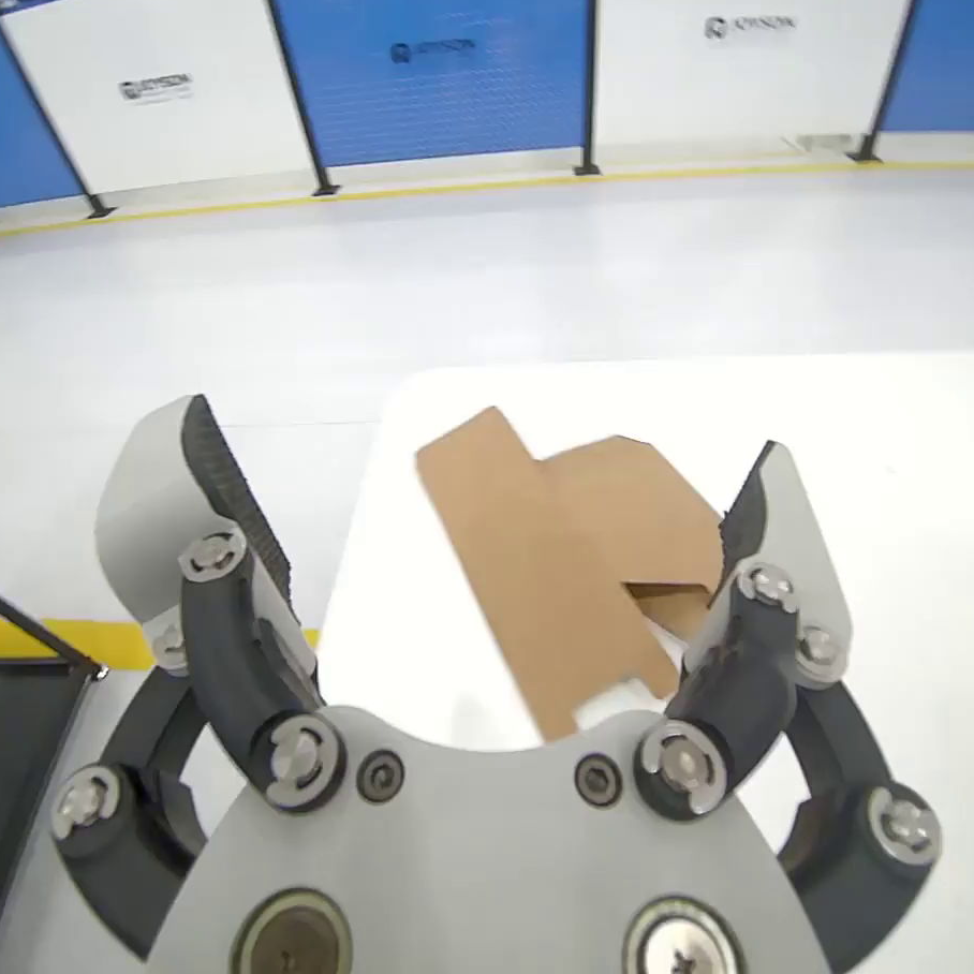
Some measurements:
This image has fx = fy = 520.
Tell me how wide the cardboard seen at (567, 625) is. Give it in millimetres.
Looks like 86 millimetres.
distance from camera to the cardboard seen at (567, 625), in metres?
Approximately 0.305 metres.
